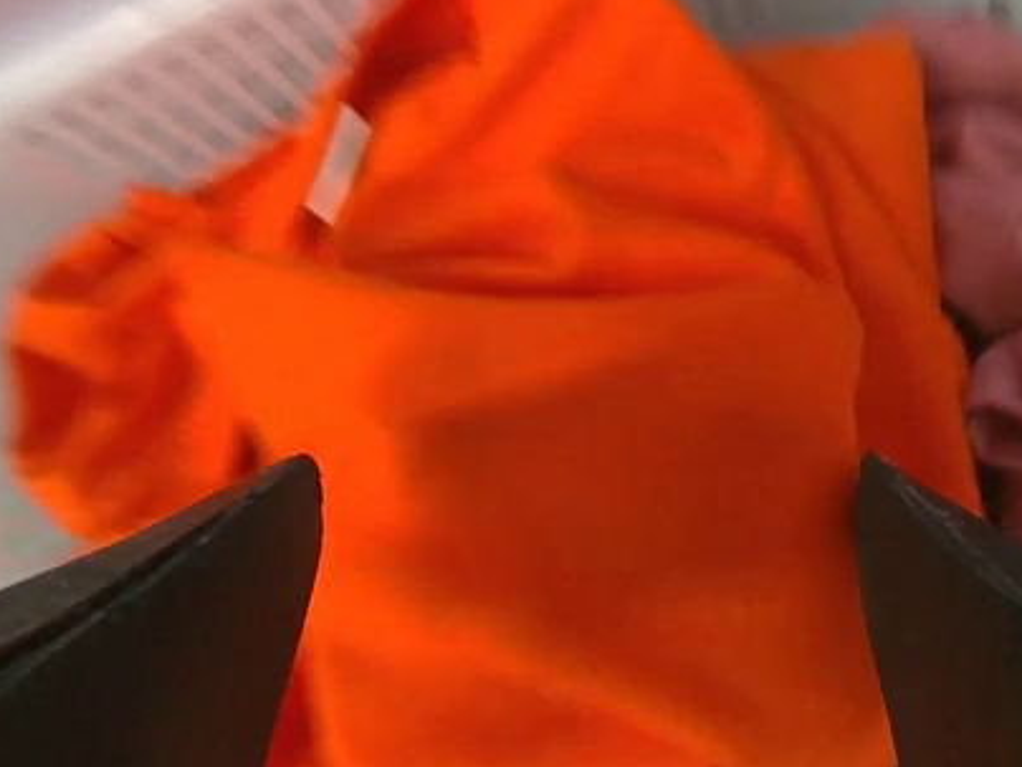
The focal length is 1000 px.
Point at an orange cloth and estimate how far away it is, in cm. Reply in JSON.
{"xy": [588, 358], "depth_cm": 16.0}
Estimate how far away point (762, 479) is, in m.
0.164
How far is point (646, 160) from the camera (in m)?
0.184
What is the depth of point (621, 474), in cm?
16.1
